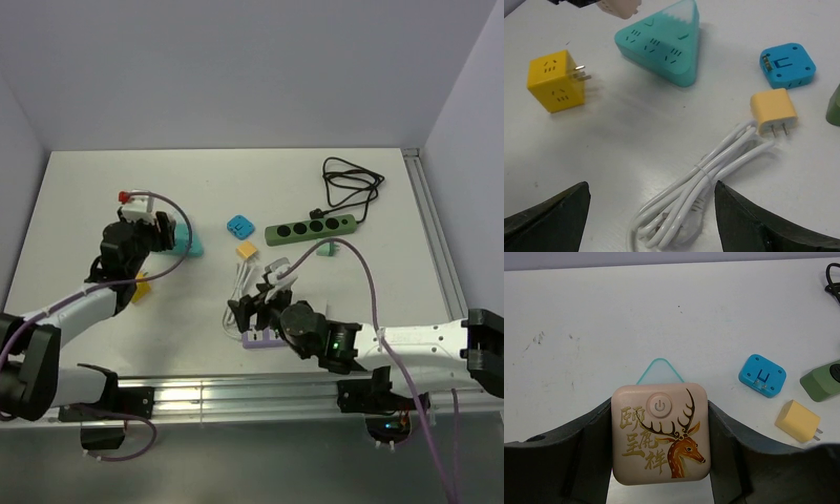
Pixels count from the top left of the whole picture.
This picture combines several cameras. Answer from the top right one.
How far away is the blue adapter seen at column 787, row 65 from the hand's fingertips, in centimeters? Number only. -> 28.5
How far away is the yellow cube adapter seen at column 557, row 81 from the hand's fingertips, in centimeters? Number only. -> 27.1
How far away is the small orange charger seen at column 772, row 111 from the hand's fingertips, in centimeters? Number only. -> 20.7
